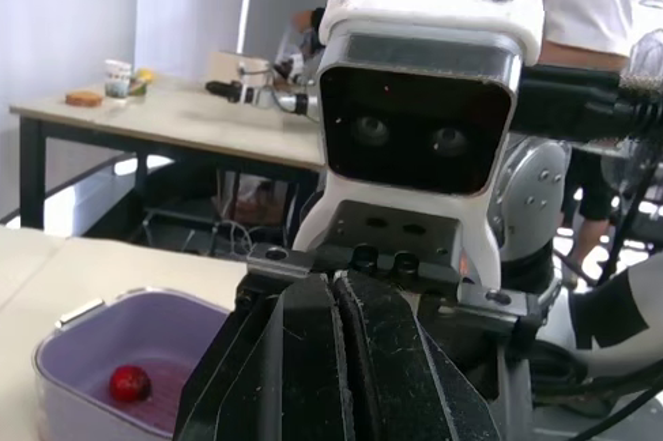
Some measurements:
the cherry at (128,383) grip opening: 29 mm
